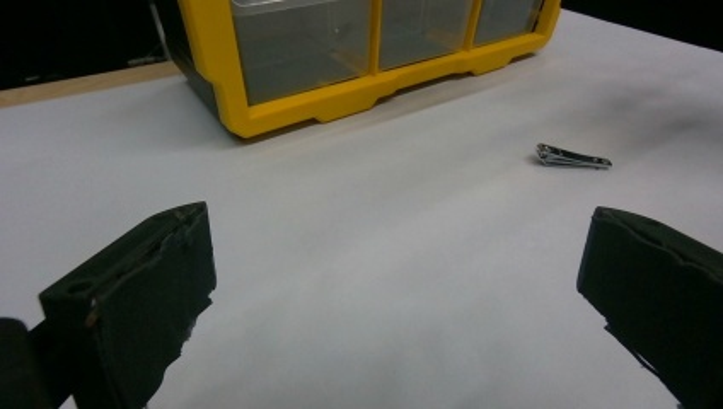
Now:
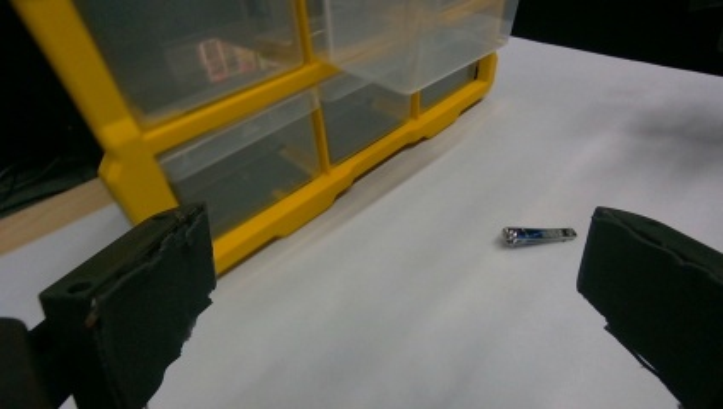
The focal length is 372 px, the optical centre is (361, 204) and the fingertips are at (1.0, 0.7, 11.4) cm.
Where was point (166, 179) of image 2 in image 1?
[231, 14]
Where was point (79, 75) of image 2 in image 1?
out of view
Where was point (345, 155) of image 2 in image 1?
[394, 65]
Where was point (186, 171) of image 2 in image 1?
[251, 10]
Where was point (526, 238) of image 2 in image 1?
[560, 155]
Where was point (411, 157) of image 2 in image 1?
[456, 86]
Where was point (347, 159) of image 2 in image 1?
[395, 68]
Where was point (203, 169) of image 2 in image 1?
[263, 23]
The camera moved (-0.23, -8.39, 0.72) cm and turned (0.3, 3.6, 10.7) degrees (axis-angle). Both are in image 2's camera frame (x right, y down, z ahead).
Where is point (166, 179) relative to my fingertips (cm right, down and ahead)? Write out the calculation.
In image 1: (231, 14)
Lens distortion: small
With the camera's turn undone = (231, 14) rotated by (-0.3, -3.6, -10.7) degrees = (171, 42)
Parallax in y = 42 - 179 = -137 px
Pixels from centre = 42 - 204 = -162 px
Depth = (focal length * move down - pixels from centre * move ahead) / parallax = (372 * (-8.39) - (-162) * 0.72) / (-137) = (-3121.08 - (-116.64)) / (-137) = -3004.44 / (-137) = 21.9 cm
Right of the camera = (x - centre x) * depth / focal length = (166 - 361) * 21.9 / 372 = -11.5 cm
Down from the camera = (y - centre y) * depth / focal length = (179 - 204) * 21.9 / 372 = -1.5 cm
Offset = (right, down, depth) - fingertips = (-11.5, -1.5, 21.9) - (1.0, 0.7, 11.4) = (-12.5, -2.2, 10.5) cm
Would the fingertips close on that exact spot? no
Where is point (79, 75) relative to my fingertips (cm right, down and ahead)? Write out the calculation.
In image 1: out of view, so can't triangulate
Estimated depth ≈ 16.3 cm
Right of the camera ≈ -12.5 cm
Down from the camera ≈ -5.7 cm
Offset = (right, down, depth) - fingertips = (-12.5, -5.7, 16.3) - (1.0, 0.7, 11.4) = (-13.5, -6.4, 4.9) cm
Would the fingertips close on that exact spot? no
